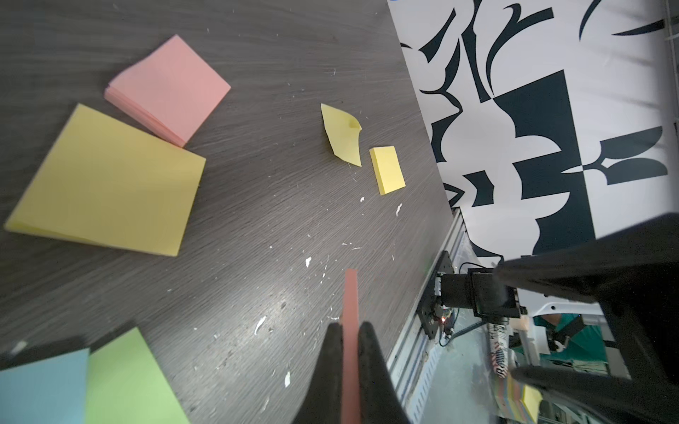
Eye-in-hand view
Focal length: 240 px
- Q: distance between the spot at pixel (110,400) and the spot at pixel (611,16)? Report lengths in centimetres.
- I get 84.2 centimetres.
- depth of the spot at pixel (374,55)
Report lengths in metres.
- It's roughly 0.481 metres from the lens.
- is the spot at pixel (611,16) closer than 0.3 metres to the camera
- no
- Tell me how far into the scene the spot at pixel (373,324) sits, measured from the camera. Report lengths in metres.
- 0.333 metres from the camera.
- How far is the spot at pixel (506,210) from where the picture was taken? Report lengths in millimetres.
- 678 millimetres.
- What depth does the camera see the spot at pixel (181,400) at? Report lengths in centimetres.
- Its depth is about 16.4 centimetres.
